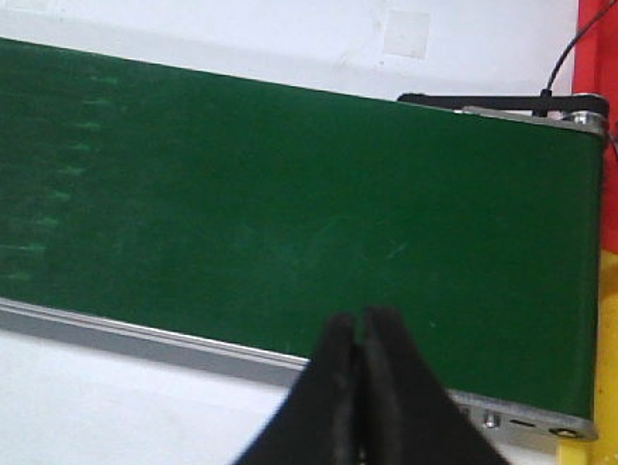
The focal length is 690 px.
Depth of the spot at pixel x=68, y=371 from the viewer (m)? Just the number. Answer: 0.399
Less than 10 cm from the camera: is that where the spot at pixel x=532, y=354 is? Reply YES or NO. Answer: NO
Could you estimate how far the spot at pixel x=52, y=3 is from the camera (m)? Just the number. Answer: 0.515
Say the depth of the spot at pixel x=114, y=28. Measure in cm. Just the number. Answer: 50.1
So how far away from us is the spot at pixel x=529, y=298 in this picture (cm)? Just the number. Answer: 32.3
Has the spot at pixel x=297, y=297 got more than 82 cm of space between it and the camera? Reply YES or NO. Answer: NO
